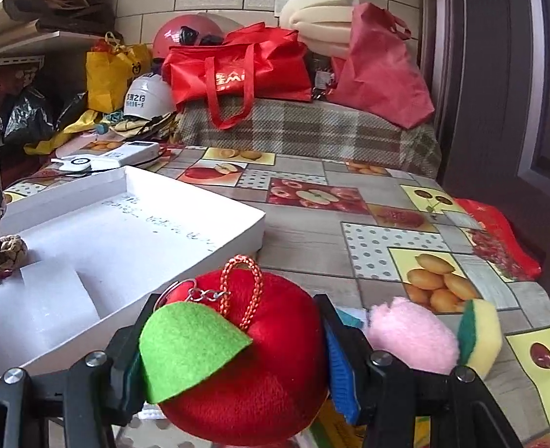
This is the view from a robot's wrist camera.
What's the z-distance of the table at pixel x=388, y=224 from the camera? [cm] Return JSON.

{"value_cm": 41.9}

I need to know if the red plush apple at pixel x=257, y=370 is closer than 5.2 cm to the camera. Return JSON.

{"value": false}

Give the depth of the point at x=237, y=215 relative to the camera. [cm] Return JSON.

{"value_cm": 32.8}

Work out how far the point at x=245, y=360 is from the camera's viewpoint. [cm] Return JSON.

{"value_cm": 7.9}

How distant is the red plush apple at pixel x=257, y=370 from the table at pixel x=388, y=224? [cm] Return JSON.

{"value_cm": 38.5}

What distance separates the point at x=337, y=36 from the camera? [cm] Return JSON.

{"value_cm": 72.7}

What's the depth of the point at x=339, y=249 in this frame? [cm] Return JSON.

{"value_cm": 34.6}

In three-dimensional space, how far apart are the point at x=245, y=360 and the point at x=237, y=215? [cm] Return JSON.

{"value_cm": 25.6}

